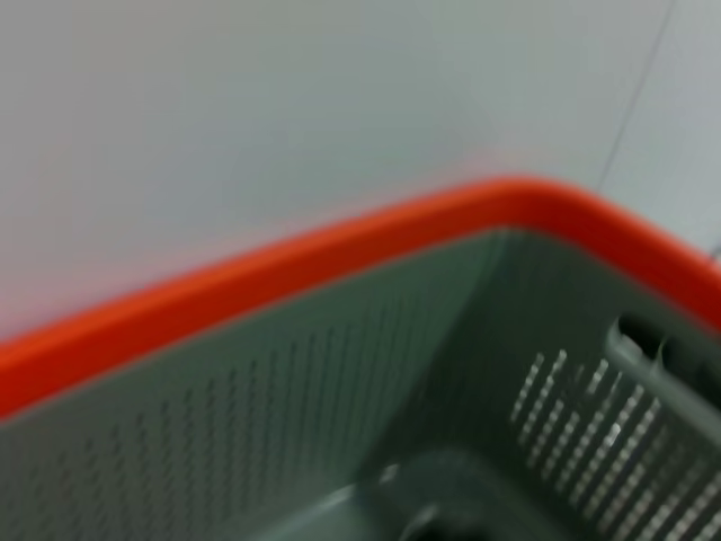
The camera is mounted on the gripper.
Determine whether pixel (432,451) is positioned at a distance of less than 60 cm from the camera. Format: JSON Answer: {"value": true}
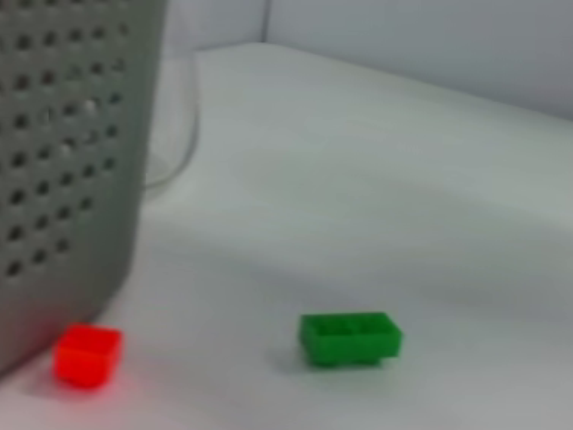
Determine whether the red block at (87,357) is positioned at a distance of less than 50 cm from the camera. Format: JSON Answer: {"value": true}
